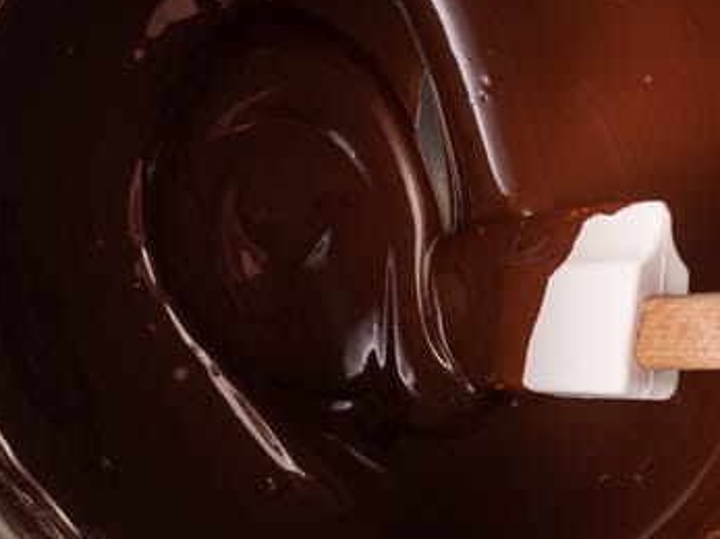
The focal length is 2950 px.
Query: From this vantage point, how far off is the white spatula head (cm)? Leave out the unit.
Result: 53.4
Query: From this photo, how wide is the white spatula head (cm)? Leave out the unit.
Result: 3.8
